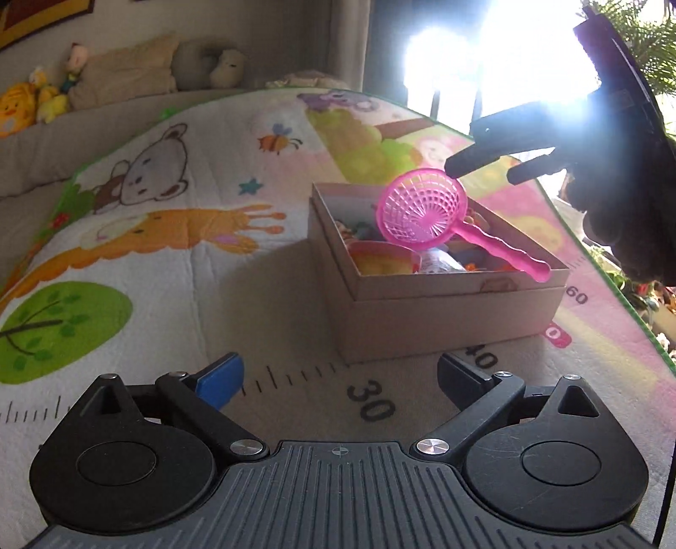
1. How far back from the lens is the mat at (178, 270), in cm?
28.0 cm from the camera.
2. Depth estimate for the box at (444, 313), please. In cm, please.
Close to 20.2 cm.
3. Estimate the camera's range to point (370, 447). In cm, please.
Roughly 6.1 cm from the viewpoint.
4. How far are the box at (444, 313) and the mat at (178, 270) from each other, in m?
Somewhere around 0.242 m.
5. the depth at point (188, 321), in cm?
I'd say 22.5 cm.
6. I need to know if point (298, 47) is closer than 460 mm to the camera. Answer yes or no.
No.
